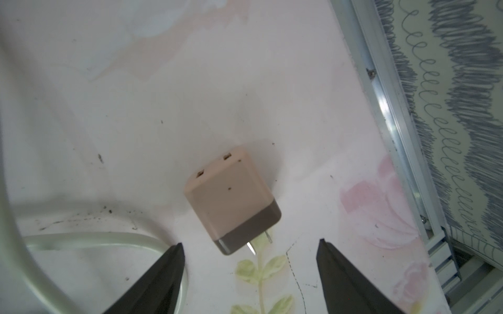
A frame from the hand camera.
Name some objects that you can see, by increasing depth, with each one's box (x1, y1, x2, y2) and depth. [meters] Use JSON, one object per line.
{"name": "beige usb wall charger", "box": [184, 147, 281, 255], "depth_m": 0.097}
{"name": "pale green hose", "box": [24, 232, 188, 314], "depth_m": 0.106}

